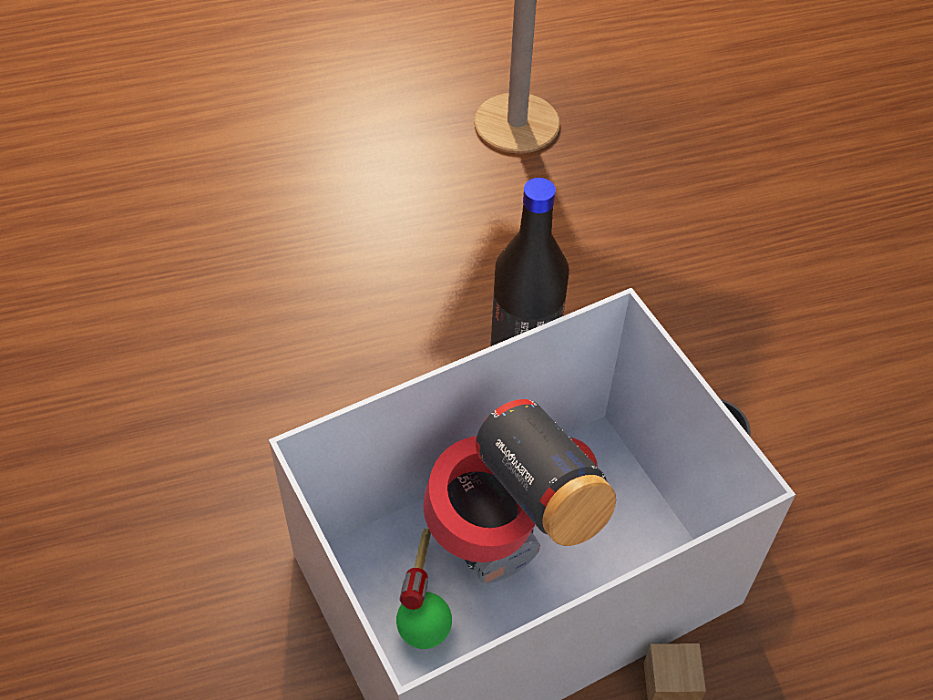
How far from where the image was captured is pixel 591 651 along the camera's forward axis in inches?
41.69

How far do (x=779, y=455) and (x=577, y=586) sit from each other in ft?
0.925

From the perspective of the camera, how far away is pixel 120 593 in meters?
1.183

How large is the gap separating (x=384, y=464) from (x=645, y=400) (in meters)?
0.276

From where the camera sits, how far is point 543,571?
1.203 meters

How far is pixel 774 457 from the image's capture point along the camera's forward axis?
1.293 m

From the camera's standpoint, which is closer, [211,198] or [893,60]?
[211,198]

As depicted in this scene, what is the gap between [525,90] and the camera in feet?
5.058

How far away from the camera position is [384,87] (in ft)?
5.395

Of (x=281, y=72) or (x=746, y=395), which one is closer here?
(x=746, y=395)

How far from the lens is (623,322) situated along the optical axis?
1181 mm

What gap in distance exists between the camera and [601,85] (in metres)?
1.656

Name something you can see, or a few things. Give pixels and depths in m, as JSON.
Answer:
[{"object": "jar", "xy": [546, 472], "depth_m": 1.012}]

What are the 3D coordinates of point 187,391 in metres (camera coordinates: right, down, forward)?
(-0.316, 0.047, 1.332)

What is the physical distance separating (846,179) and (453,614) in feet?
2.644

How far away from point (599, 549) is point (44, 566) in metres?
0.569

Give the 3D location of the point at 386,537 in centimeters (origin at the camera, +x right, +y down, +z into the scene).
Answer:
(-8.3, 19.5, 122.3)

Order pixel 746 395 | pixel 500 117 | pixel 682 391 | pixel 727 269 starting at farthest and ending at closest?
pixel 500 117 > pixel 727 269 > pixel 746 395 > pixel 682 391
